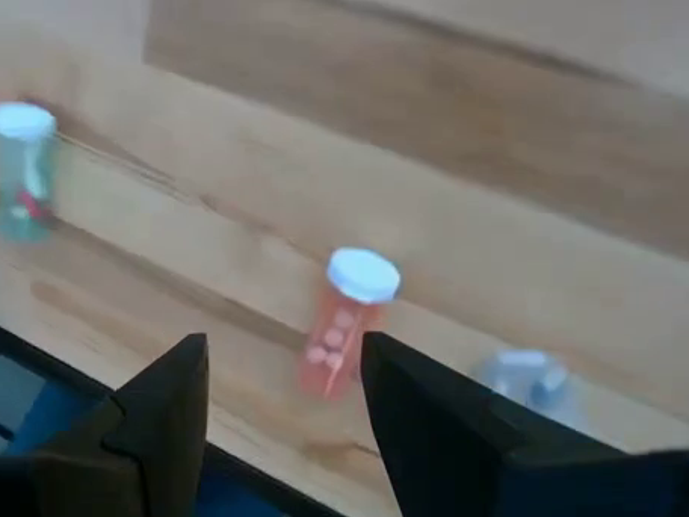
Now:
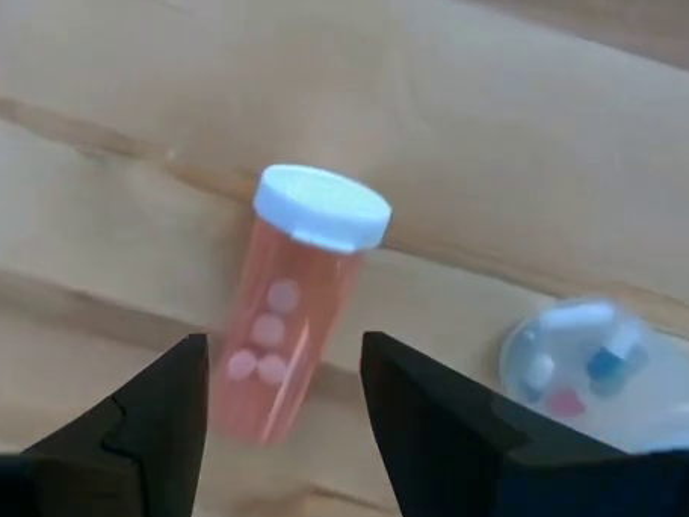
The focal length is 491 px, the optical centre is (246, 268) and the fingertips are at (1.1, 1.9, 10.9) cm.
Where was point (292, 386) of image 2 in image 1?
[343, 371]
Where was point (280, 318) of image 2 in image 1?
[341, 331]
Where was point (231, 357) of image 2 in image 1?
[310, 349]
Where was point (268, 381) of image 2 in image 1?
[330, 366]
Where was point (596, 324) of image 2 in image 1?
[534, 365]
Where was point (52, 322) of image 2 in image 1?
[214, 314]
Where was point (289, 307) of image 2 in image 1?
[346, 326]
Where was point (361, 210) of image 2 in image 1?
[377, 281]
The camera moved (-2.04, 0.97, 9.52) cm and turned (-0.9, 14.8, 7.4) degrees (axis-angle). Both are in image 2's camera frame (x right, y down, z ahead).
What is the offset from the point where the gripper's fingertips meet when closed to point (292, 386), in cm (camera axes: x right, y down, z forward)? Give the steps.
In image 1: (343, 371)
Lens distortion: small
Without the rotation = (343, 371) rotated by (0.9, -14.8, -7.4) degrees = (227, 356)
Disparity in x = 227 − 292 = -65 px
Pixels from centre = 227 − 246 = -19 px
Depth = (focal length × move right − pixels from centre × move ahead) ÷ disparity = (491 × (-2.04) − (-19) × 9.52) ÷ (-65) = (-1001.64 − (-180.88)) ÷ (-65) = -820.76 ÷ (-65) = 12.6 cm
Right of the camera = (x − centre x) × depth ÷ focal length = (292 − 246) × 12.6 ÷ 491 = 1.2 cm
Down from the camera = (y − centre y) × depth ÷ focal length = (386 − 268) × 12.6 ÷ 491 = 3.0 cm
From the fingertips = (right, down, depth) − fingertips = (1.2, 3.0, 12.6) − (1.1, 1.9, 10.9) = (0.1, 1.1, 1.7) cm
Between the fingers? maybe
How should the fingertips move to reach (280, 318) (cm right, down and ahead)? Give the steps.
In image 1: (341, 331)
Lens distortion: small
Without the rotation = (341, 331) rotated by (0.9, -14.8, -7.4) degrees = (220, 318)
Disparity in x = 220 − 280 = -60 px
Pixels from centre = 220 − 246 = -26 px
Depth = (focal length × move right − pixels from centre × move ahead) ÷ disparity = (491 × (-2.04) − (-26) × 9.52) ÷ (-60) = (-1001.64 − (-247.52)) ÷ (-60) = -754.12 ÷ (-60) = 12.6 cm
Right of the camera = (x − centre x) × depth ÷ focal length = (280 − 246) × 12.6 ÷ 491 = 0.9 cm
Down from the camera = (y − centre y) × depth ÷ focal length = (318 − 268) × 12.6 ÷ 491 = 1.3 cm
From the fingertips = (right, down, depth) − fingertips = (0.9, 1.3, 12.6) − (1.1, 1.9, 10.9) = (-0.2, -0.6, 1.7) cm
Between the fingers? no
